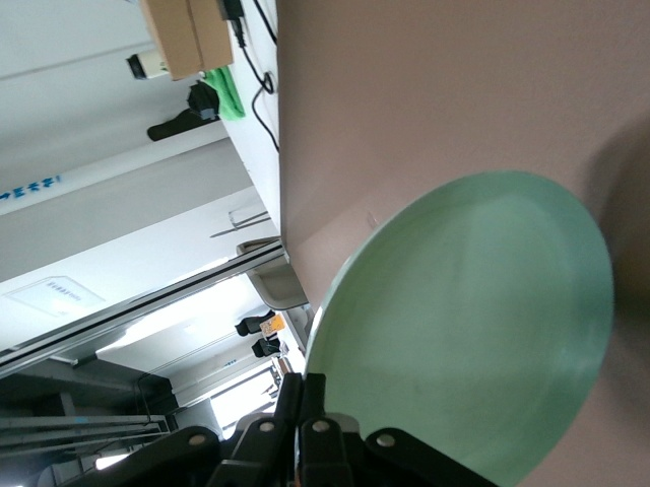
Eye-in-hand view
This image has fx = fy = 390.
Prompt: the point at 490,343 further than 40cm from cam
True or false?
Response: False.

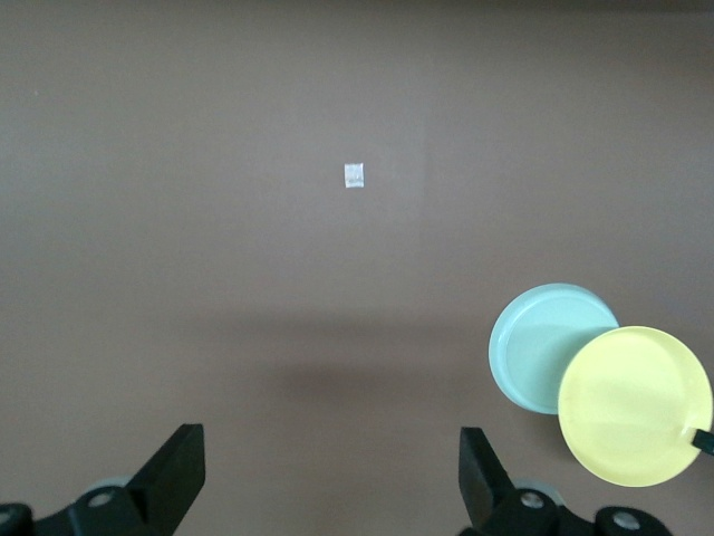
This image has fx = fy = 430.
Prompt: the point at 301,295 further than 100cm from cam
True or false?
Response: False.

